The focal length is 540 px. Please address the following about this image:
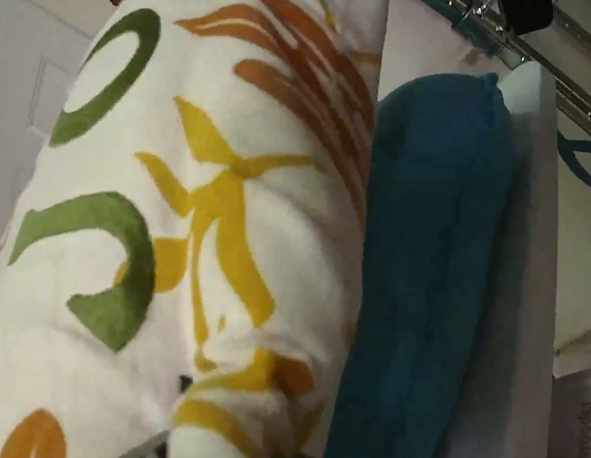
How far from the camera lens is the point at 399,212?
0.24 meters

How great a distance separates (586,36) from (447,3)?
52.7 centimetres

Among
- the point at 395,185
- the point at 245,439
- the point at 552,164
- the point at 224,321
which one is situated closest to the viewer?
the point at 245,439

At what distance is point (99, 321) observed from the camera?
12.4 centimetres

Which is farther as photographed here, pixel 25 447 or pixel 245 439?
pixel 25 447

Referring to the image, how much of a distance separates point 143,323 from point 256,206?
3.8cm

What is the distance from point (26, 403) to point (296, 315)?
7.0 cm

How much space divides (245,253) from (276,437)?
0.136 ft

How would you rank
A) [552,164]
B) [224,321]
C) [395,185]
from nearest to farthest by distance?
1. [224,321]
2. [395,185]
3. [552,164]

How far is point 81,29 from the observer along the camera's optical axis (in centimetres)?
112.0

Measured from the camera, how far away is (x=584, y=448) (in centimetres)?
24.2

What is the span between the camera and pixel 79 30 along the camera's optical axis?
1.13m

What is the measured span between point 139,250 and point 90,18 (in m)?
1.14

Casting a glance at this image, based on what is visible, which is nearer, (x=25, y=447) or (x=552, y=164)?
(x=25, y=447)

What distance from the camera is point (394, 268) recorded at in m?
0.22

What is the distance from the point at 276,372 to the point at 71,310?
58 millimetres

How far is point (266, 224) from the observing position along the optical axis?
0.12 m

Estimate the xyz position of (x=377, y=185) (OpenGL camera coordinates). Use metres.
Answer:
(0.039, 0.021, -0.261)

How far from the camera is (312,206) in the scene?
0.13m

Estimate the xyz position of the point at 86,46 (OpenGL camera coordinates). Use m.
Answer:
(-0.448, 0.409, -1.164)

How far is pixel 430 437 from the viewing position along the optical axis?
0.635 feet

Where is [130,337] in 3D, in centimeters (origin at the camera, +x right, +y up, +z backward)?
(-3.8, -2.5, -12.0)

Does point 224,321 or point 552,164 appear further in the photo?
point 552,164
